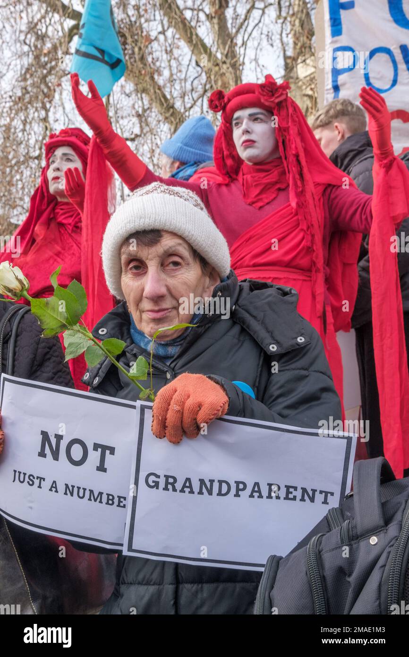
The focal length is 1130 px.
The width of the elderly woman in white knit hat @ (201, 367) is 0.44 m.
The true width of the black puffer jacket @ (273, 401) is 0.62 m.
The real width of the orange knitted glove @ (187, 407) is roughly 0.09 m.
